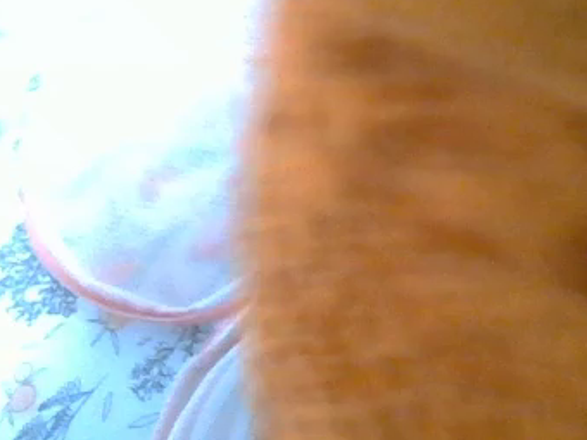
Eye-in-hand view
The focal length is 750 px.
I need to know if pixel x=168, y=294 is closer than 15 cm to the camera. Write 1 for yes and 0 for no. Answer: 0
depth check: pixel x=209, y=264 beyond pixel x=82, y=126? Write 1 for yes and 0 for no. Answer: 0
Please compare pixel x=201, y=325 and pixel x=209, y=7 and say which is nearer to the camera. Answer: Pixel x=201, y=325.
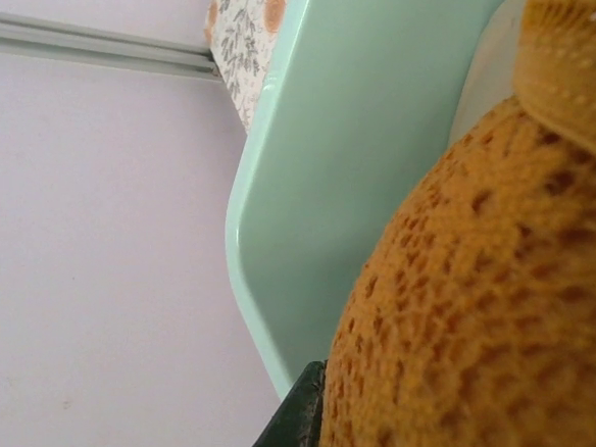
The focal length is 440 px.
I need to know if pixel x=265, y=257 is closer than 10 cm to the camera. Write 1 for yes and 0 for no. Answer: 0
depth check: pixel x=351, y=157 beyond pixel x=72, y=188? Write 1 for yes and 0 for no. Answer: 0
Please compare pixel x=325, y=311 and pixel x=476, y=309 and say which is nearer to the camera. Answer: Pixel x=476, y=309.
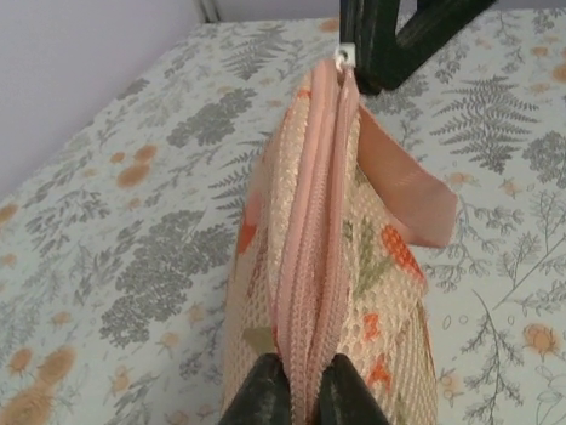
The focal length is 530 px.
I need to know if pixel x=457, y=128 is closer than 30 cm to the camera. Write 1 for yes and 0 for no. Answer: 0
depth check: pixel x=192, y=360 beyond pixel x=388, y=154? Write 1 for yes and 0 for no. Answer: 1
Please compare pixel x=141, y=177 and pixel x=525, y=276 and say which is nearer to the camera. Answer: Pixel x=525, y=276.
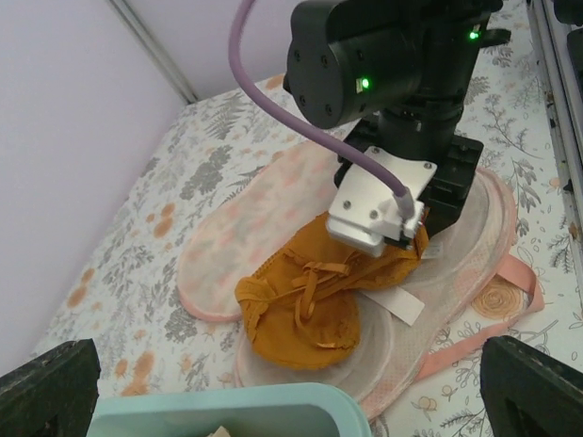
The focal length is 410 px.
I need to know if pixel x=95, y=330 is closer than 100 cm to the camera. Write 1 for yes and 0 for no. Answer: 1
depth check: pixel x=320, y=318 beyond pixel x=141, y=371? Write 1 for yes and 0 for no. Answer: 0
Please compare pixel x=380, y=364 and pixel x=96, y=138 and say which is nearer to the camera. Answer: Pixel x=380, y=364.
